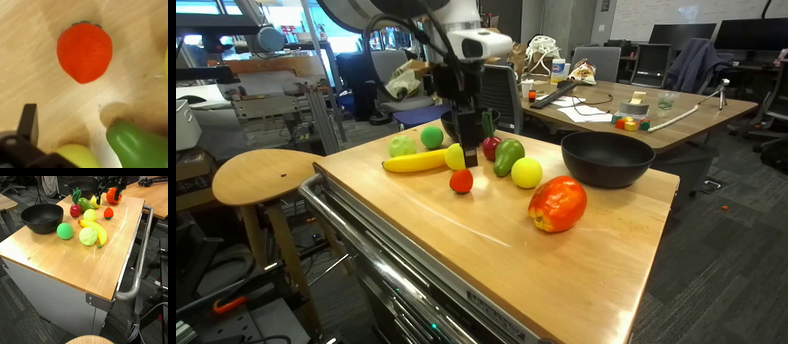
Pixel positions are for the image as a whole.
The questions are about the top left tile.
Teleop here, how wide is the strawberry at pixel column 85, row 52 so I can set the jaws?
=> About 0.042 meters across.
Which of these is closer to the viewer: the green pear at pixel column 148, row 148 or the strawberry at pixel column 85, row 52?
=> The strawberry is nearer.
